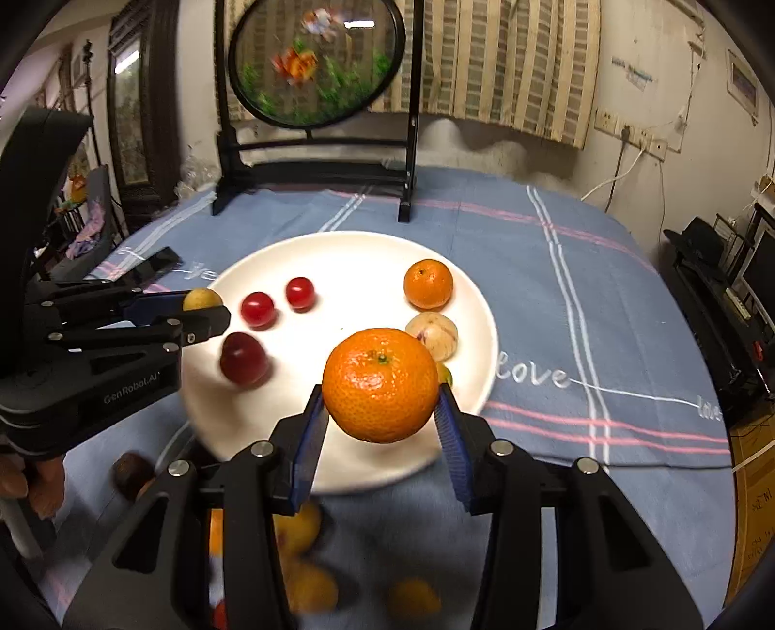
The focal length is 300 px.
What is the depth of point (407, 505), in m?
0.15
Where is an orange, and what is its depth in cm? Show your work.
Pixel: (380, 379)
Endpoints: (322, 385), (438, 385)
Size in pixels = 438 − 322 = 116 px
Actual size ≈ 4.1 cm
Distance = focal length × actual size ÷ size in pixels = 300 × 4.1 ÷ 116 = 10.6 cm
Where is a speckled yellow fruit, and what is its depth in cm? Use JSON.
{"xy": [200, 298], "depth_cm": 15.0}
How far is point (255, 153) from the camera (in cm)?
111.4
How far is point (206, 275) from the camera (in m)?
0.29
